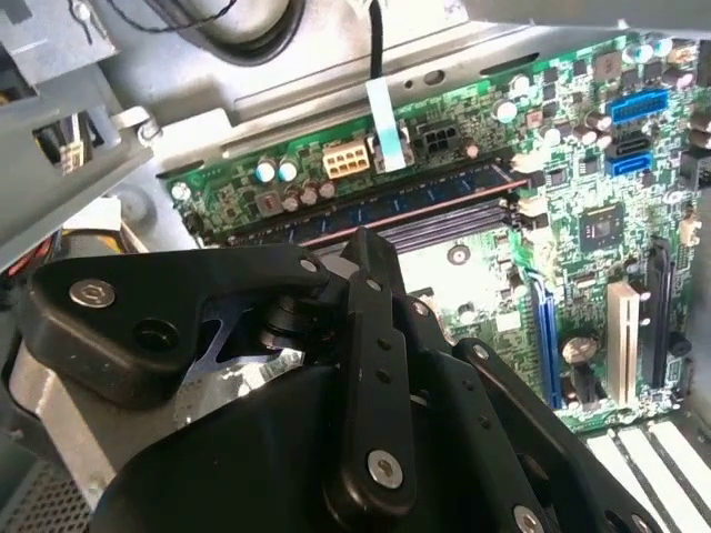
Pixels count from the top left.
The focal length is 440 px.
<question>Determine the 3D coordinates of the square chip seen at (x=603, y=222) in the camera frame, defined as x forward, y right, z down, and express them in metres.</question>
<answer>[0.216, 0.124, -0.021]</answer>
